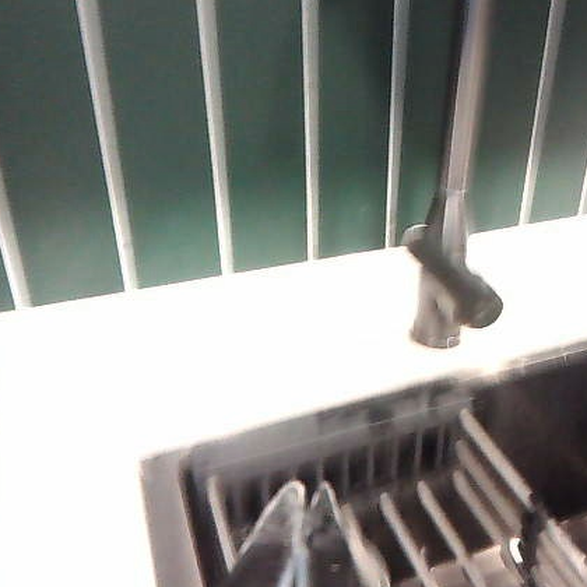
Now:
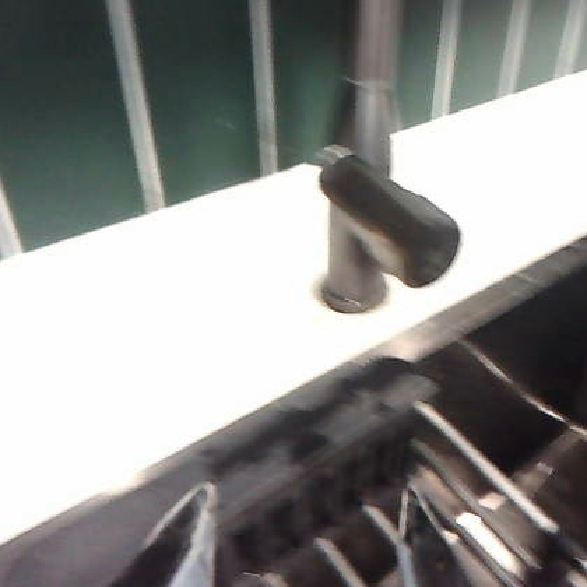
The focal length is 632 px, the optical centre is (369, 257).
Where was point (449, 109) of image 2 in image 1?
[529, 220]
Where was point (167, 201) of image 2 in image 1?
[321, 255]
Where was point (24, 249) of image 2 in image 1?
[234, 270]
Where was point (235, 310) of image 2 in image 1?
[351, 335]
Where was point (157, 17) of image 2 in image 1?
[334, 144]
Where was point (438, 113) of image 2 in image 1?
[522, 222]
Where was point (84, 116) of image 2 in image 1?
[283, 197]
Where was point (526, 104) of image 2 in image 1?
out of view
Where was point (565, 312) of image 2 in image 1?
out of view
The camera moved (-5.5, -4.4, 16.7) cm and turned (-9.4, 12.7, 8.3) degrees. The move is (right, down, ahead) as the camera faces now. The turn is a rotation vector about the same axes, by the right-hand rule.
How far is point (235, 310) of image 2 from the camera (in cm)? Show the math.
Same point in image 1: (351, 335)
Lens distortion: small
Corrected for the turn = (351, 335) rotated by (9.4, -12.7, -8.3) degrees = (213, 244)
Parallax in y = 244 - 310 = -66 px
Pixels from centre = 244 - 257 = -13 px
Depth = (focal length × move down - pixels from centre × move ahead) / parallax = (632 × (-4.4) - (-13) × 16.7) / (-66) = (-2780.8 - (-217.1)) / (-66) = -2563.7 / (-66) = 38.8 cm
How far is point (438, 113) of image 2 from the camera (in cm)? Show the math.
Same point in image 1: (522, 222)
Lens distortion: small
Corrected for the turn = (522, 222) rotated by (9.4, -12.7, -8.3) degrees = (367, 107)
Parallax in x = 367 - 438 = -71 px
Pixels from centre = 367 - 369 = -2 px
Depth = (focal length × move right - pixels from centre × move ahead) / parallax = (632 × (-5.5) - (-2) × 16.7) / (-71) = (-3476 - (-33.4)) / (-71) = -3442.6 / (-71) = 48.5 cm
